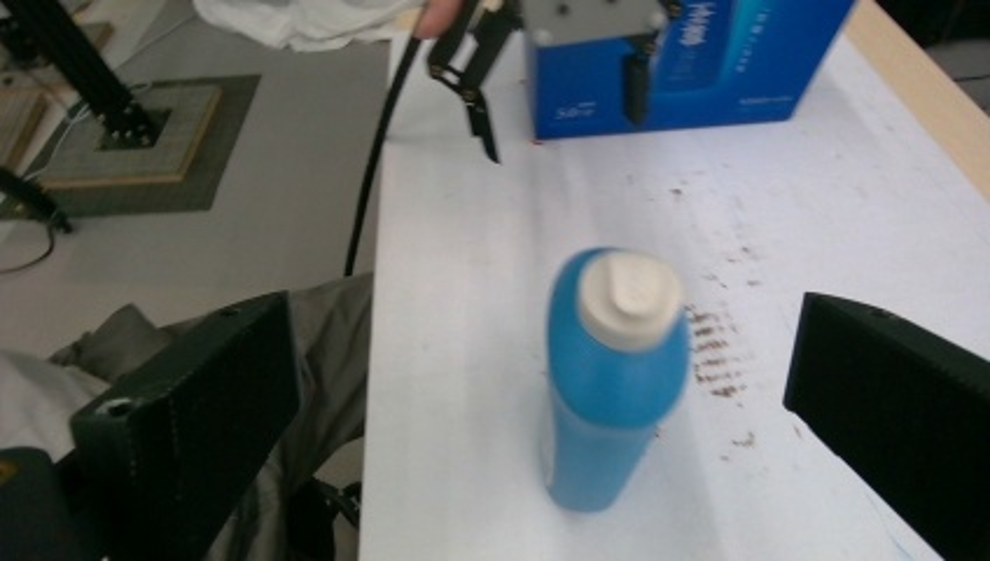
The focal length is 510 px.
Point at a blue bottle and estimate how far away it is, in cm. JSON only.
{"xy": [617, 326], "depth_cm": 15.6}
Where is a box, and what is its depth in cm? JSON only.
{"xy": [727, 73], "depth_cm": 43.2}
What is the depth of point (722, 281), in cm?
38.4
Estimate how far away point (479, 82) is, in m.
0.284
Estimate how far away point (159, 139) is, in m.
1.498
